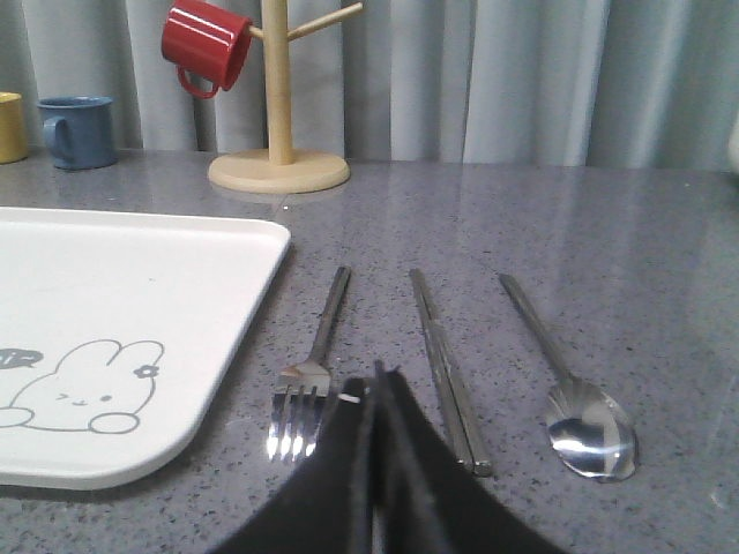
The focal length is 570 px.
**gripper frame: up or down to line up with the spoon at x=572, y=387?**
down

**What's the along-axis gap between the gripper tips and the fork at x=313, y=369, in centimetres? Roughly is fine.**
14 centimetres

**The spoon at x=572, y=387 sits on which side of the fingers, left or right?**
right

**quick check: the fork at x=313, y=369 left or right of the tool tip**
left

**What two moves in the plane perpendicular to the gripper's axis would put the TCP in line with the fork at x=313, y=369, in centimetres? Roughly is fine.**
left: 3 centimetres, down: 7 centimetres

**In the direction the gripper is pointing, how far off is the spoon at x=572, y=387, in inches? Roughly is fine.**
5 inches

